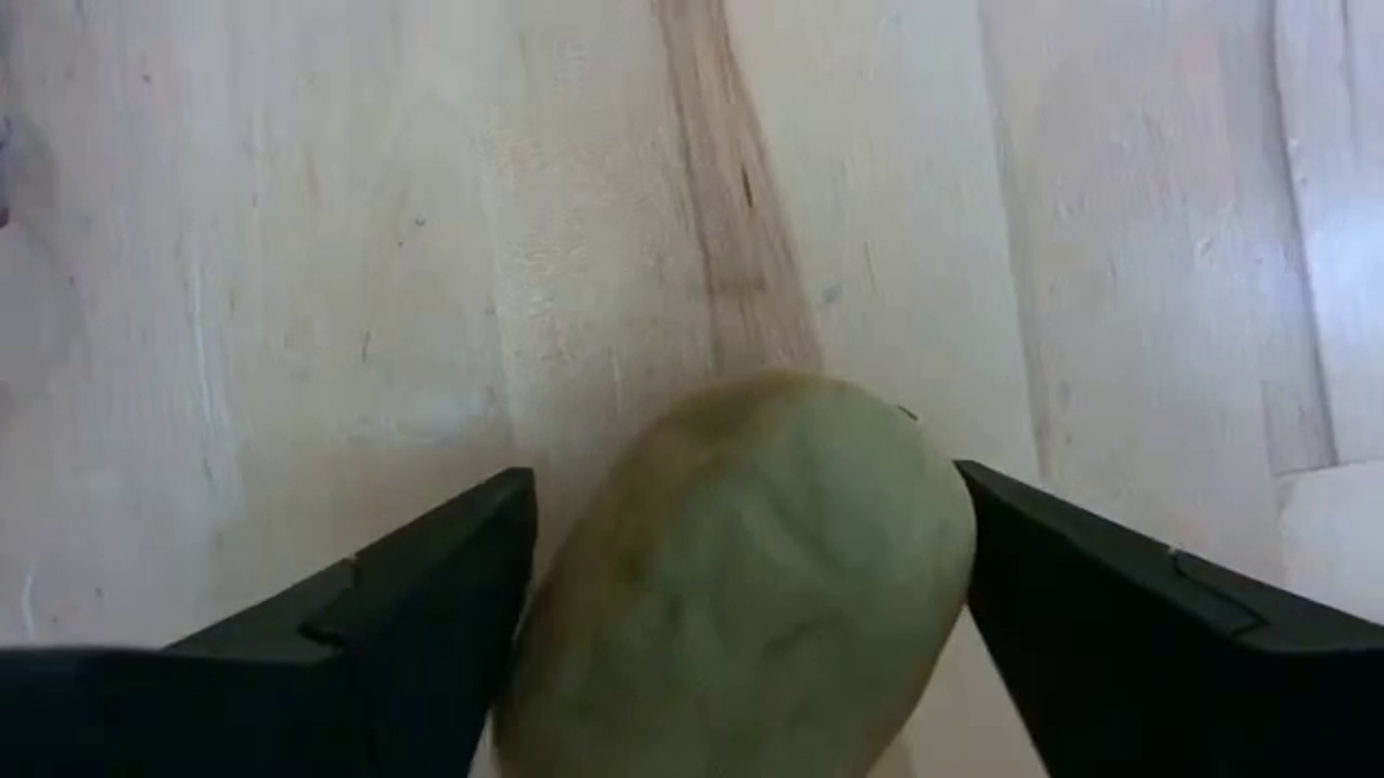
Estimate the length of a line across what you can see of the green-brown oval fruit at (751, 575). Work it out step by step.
Actual span ~ 5.6 cm
Endpoints: (550, 575), (967, 575)
Span in the image = 967 - 550 = 417 px
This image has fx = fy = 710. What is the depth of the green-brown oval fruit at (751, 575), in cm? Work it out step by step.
Depth = focal length * actual span / span in the image = 710 * 5.6 / 417 = 9.5 cm
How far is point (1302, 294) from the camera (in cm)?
12.7
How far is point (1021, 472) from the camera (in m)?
0.123
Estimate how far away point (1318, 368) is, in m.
0.128
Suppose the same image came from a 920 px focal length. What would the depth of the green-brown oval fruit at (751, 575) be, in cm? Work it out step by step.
Depth = focal length * actual span / span in the image = 920 * 5.6 / 417 = 12.4 cm
